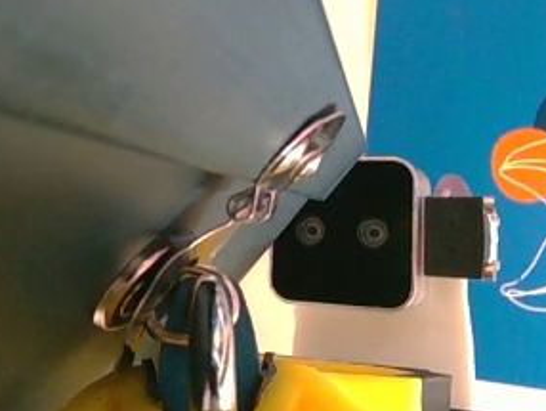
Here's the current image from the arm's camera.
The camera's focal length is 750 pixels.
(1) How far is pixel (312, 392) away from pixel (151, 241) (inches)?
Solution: 1.0 inches
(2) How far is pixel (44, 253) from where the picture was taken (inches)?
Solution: 3.0 inches
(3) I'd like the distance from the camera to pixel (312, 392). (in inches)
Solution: 3.4 inches
